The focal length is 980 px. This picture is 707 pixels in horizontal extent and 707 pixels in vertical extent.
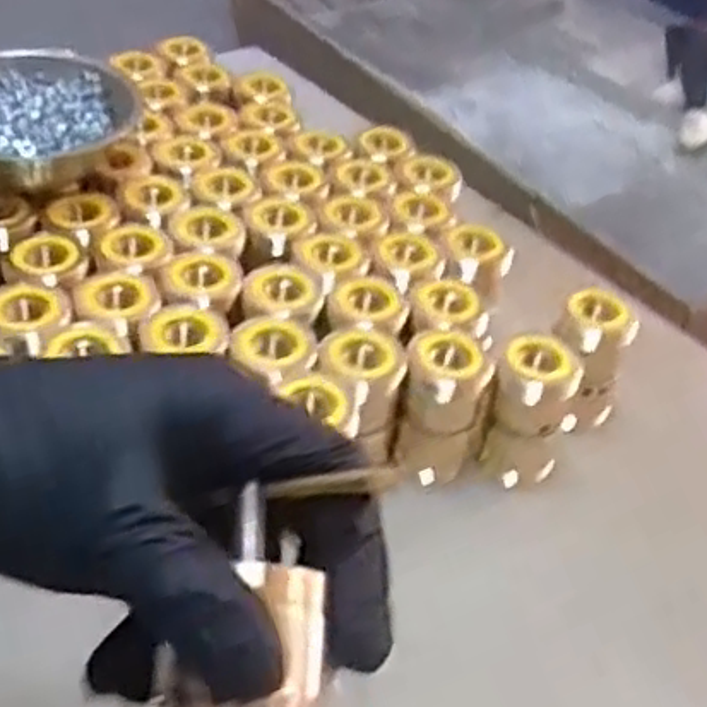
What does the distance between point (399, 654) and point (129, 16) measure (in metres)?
0.834

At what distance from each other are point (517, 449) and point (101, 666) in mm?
300

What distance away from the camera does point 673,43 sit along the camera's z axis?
0.999 metres

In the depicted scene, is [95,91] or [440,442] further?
[95,91]

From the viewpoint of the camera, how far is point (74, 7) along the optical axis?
99.3 centimetres

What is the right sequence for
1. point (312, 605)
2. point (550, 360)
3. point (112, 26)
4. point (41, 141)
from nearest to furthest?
point (312, 605)
point (550, 360)
point (41, 141)
point (112, 26)

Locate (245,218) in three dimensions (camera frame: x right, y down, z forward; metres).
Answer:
(-0.060, -0.076, 0.549)

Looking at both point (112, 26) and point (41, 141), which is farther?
point (112, 26)

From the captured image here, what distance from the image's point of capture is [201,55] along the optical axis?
0.717 m

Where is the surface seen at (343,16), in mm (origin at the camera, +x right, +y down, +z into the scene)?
(-11, -362, 1038)

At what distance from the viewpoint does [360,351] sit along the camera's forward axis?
47.0 cm

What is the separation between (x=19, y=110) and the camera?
56.6 cm

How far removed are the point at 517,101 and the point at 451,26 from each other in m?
0.155

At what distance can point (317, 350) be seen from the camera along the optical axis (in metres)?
0.469

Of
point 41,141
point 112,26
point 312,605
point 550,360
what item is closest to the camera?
point 312,605

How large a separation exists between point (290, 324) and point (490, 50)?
0.590m

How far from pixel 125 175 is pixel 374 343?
7.67 inches

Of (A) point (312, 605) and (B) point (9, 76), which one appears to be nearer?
(A) point (312, 605)

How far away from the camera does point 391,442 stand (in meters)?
0.500

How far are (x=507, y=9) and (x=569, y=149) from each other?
289 mm

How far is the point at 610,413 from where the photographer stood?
55.7 cm

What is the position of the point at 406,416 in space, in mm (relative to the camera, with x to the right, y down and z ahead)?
(27, 32, 498)

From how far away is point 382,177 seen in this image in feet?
1.990
